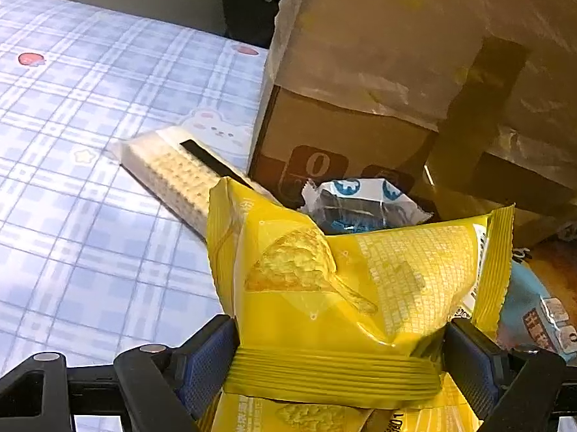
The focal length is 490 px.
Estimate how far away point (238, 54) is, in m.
0.48
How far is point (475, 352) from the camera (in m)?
0.11
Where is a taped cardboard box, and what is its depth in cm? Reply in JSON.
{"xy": [478, 44], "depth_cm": 24.8}
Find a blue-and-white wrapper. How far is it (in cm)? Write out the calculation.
Position in the image: (368, 207)
Edges: (302, 208), (414, 202)
Size in pixels = √((414 - 302)² + (208 - 202)²) = 112 px
True size ≈ 6.5 cm
Depth = focal length · true size / size in pixels = 490 · 6.5 / 112 = 28.4 cm
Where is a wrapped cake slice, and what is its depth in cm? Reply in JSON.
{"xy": [570, 291], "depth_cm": 29.5}
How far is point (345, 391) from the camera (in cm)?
12.1
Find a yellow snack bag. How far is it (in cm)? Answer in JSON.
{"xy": [348, 285], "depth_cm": 13.8}
